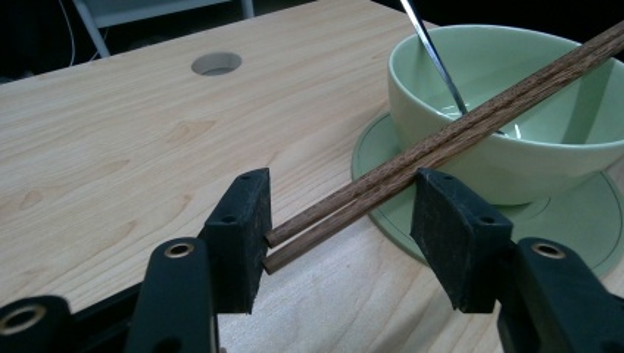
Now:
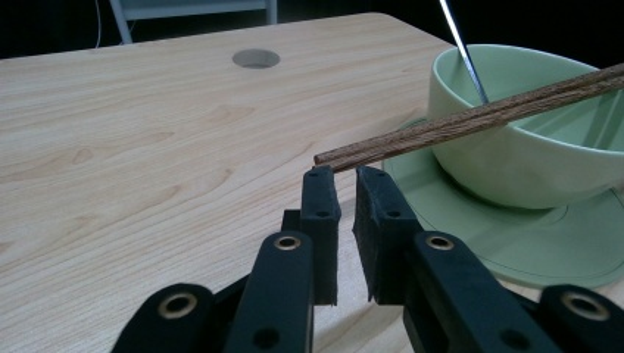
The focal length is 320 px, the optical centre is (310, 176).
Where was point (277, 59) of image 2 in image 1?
[239, 61]
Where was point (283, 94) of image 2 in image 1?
[245, 101]
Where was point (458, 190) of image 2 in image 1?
hidden
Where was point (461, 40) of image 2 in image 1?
[420, 25]
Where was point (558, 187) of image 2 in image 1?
[532, 184]
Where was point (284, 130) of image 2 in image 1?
[247, 142]
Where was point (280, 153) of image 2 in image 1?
[242, 170]
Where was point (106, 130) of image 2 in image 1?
[57, 166]
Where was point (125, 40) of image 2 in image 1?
[100, 50]
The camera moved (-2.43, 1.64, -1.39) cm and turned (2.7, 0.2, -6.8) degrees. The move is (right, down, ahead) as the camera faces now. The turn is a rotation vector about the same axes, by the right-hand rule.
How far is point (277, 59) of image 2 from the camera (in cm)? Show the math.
Match in image 1: (239, 61)
Lens distortion: small
Without the rotation = (239, 61) rotated by (-2.7, -0.2, 6.8) degrees = (252, 70)
Parallax in x = 252 - 277 = -25 px
Pixels from centre = 252 - 310 = -58 px
Depth = (focal length * move right - pixels from centre * move ahead) / parallax = (320 * (-2.43) - (-58) * (-1.39)) / (-25) = (-777.6 - 80.62) / (-25) = -858.22 / (-25) = 34.3 cm
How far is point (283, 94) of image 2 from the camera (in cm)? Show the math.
Match in image 1: (245, 101)
Lens distortion: small
Without the rotation = (245, 101) rotated by (-2.7, -0.2, 6.8) degrees = (253, 110)
Parallax in x = 253 - 283 = -30 px
Pixels from centre = 253 - 310 = -57 px
Depth = (focal length * move right - pixels from centre * move ahead) / parallax = (320 * (-2.43) - (-57) * (-1.39)) / (-30) = (-777.6 - 79.23) / (-30) = -856.83 / (-30) = 28.6 cm
